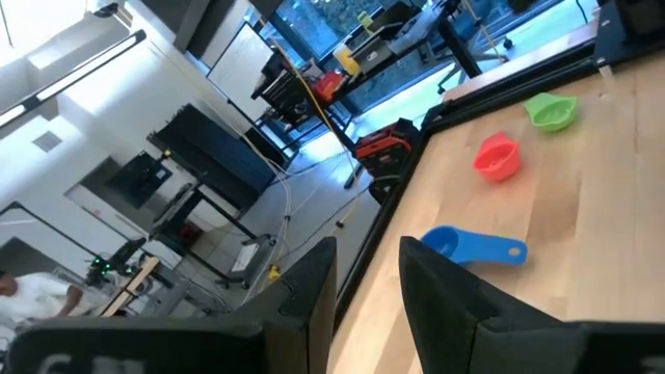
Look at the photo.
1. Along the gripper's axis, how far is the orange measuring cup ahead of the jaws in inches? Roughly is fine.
14 inches
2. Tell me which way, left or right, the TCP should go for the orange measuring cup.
right
